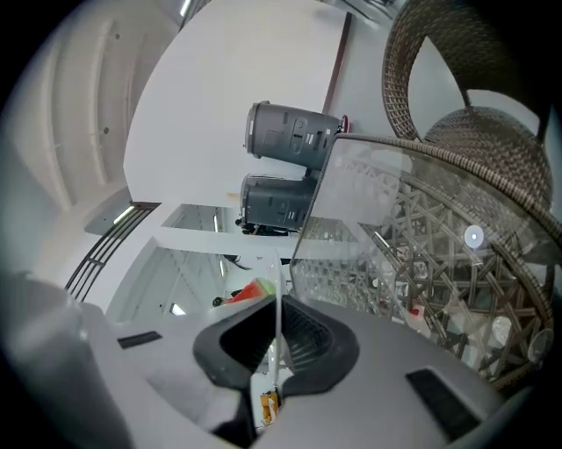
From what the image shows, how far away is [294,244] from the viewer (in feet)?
5.956

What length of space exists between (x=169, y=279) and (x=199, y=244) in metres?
1.455

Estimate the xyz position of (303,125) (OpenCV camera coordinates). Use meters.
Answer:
(0.207, -0.986, 1.084)

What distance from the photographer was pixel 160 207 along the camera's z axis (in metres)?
1.907

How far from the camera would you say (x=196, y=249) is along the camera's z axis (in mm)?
1617

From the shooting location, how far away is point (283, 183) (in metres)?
1.543

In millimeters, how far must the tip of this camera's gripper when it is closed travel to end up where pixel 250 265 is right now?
1901

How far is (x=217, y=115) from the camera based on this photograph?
1.385 meters

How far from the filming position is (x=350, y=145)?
263 millimetres

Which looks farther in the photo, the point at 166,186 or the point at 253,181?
the point at 166,186

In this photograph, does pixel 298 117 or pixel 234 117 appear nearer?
pixel 298 117

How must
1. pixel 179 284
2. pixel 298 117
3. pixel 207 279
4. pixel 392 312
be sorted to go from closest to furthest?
pixel 392 312, pixel 298 117, pixel 179 284, pixel 207 279

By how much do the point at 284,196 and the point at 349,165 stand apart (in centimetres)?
123.1

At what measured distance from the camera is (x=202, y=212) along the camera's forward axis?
11.812 feet

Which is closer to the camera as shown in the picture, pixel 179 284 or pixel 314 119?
pixel 314 119

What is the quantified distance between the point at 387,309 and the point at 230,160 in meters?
2.198

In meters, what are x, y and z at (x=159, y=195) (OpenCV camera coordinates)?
(-2.251, -0.616, 1.904)

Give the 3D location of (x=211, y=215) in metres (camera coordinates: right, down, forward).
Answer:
(-2.432, -0.457, 4.267)

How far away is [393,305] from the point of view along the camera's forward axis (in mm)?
144

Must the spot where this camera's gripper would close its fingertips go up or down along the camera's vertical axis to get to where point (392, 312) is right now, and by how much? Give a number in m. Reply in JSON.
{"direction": "down", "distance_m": 0.071}

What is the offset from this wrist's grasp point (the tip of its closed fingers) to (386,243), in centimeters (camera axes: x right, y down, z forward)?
(17.3, -3.0, 7.2)

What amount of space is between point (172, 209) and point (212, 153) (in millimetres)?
1203

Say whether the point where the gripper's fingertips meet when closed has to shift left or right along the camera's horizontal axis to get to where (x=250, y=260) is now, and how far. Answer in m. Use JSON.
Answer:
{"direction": "left", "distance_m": 0.431}

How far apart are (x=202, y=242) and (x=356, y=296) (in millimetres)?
1822

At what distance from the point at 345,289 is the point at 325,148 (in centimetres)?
138.4

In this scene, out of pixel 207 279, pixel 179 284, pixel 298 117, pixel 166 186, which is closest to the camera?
pixel 298 117

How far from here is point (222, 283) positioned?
17.290ft
